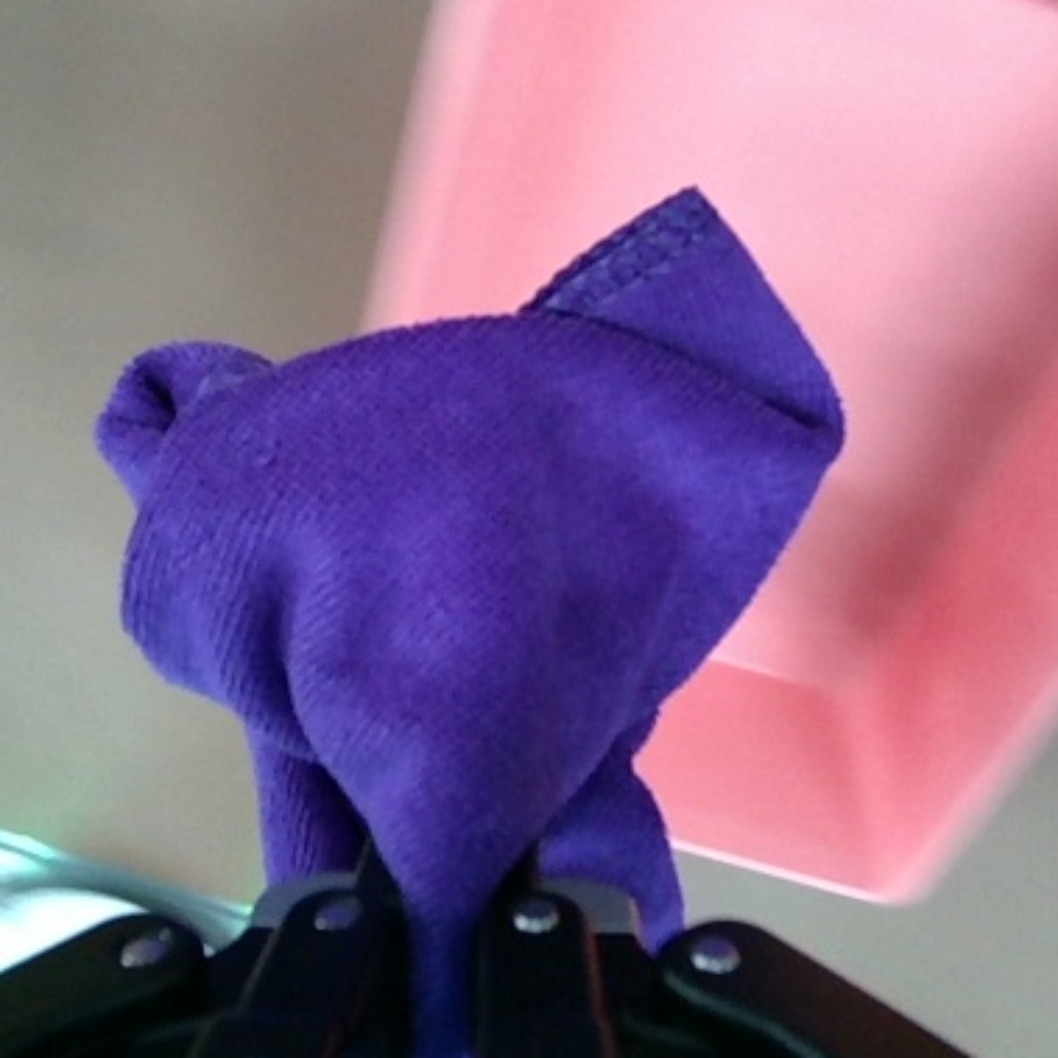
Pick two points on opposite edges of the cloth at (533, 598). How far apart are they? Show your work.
Physical span ≈ 9.7 cm
Endpoints: (252, 758), (842, 423)
Span in pixels = √((842 − 252)² + (758 − 423)²) = 678 px
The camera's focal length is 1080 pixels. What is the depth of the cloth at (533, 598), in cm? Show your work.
Distance from the camera = focal length × physical span ÷ span in pixels = 1080 × 9.7 ÷ 678 = 15.5 cm
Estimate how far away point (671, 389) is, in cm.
15.0
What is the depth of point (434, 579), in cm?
14.3
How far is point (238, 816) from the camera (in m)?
0.574
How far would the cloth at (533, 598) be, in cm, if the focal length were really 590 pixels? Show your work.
Distance from the camera = focal length × physical span ÷ span in pixels = 590 × 9.7 ÷ 678 = 8.4 cm
